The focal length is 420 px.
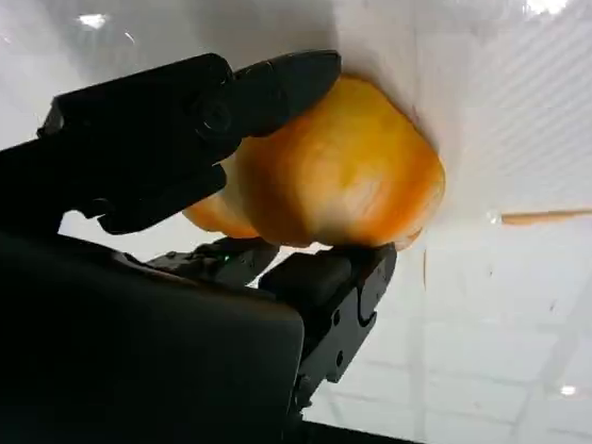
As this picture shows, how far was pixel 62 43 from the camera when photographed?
0.167 metres

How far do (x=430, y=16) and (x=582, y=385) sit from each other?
25.9 cm

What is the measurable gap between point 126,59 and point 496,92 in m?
0.138

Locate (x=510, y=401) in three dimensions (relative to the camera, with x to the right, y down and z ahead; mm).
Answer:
(160, 135, 304)

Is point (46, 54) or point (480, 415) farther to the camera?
point (480, 415)

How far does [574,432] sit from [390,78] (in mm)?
331

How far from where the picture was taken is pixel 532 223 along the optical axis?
0.171 meters

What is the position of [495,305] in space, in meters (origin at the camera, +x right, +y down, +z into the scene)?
(0.108, 0.045, 0.220)

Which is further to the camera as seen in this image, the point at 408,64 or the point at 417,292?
the point at 417,292

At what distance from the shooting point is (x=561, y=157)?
0.144 m

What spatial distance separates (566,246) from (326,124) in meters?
0.130

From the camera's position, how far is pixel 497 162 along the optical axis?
0.154m

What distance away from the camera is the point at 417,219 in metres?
0.142

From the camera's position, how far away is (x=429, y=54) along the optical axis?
0.132 m

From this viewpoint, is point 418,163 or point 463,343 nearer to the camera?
point 418,163

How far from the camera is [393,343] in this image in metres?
0.284

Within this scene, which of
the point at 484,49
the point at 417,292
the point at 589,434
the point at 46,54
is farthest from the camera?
the point at 589,434

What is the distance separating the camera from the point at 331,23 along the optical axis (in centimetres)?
13.3

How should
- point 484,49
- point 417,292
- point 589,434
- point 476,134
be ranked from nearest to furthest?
point 484,49
point 476,134
point 417,292
point 589,434

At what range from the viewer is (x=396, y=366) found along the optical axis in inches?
12.18

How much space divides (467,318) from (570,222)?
92 millimetres

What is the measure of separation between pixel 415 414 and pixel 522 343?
169 millimetres

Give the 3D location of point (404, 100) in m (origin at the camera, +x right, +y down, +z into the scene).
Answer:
(0.038, -0.043, 0.146)
